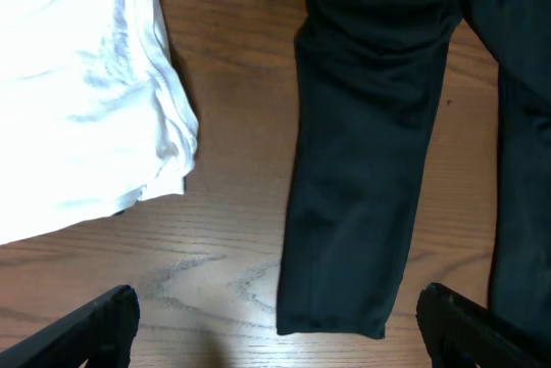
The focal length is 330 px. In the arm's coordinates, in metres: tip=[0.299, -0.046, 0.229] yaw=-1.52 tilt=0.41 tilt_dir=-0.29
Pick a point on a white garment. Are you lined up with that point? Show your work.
White garment: at (74, 124)
Going straight down, the gripper lands at: (243, 200)
Offset right in the image ≈ -0.127 m
Offset up in the image ≈ 0.066 m
Image right, in the arm's axes = (cos(yaw), sin(yaw)) = (cos(-1.52), sin(-1.52)) = (0.051, -0.999)
Image up, in the arm's axes = (-sin(yaw), cos(yaw)) = (0.999, 0.051)
Move = offset right · image right + offset up · image up = -0.127 · (0.051, -0.999) + 0.066 · (0.999, 0.051) = (0.059, 0.130) m
Target = tip + move = (0.299, -0.046) + (0.059, 0.130) = (0.358, 0.084) m
Distance to move = √(0.059² + 0.130²) = 0.143 m
Lined up (within 0.02 m)? 0.143 ≥ 0.02, so no
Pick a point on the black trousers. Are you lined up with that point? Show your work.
Black trousers: at (371, 42)
Going straight down, the gripper lands at: (243, 200)
Offset right in the image ≈ 0.123 m
Offset up in the image ≈ 0.157 m
Image right, in the arm's axes = (cos(yaw), sin(yaw)) = (cos(-1.52), sin(-1.52)) = (0.051, -0.999)
Image up, in the arm's axes = (-sin(yaw), cos(yaw)) = (0.999, 0.051)
Move = offset right · image right + offset up · image up = 0.123 · (0.051, -0.999) + 0.157 · (0.999, 0.051) = (0.163, -0.115) m
Target = tip + move = (0.299, -0.046) + (0.163, -0.115) = (0.462, -0.161) m
Distance to move = √(0.163² + (-0.115)²) = 0.199 m
Lined up (within 0.02 m)? 0.199 ≥ 0.02, so no
